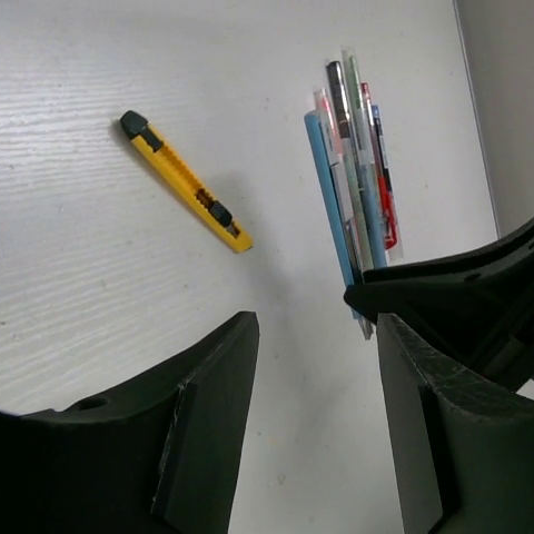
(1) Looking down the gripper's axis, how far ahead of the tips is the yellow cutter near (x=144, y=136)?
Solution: It's 11.5cm.
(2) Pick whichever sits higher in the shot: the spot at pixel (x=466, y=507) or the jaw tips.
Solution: In the shot, the jaw tips appear higher than the spot at pixel (x=466, y=507).
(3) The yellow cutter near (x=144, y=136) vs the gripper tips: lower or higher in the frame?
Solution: In the frame, the yellow cutter near (x=144, y=136) appears higher than the gripper tips.
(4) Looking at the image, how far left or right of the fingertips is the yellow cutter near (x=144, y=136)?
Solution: About 9.2cm to the left, I think.
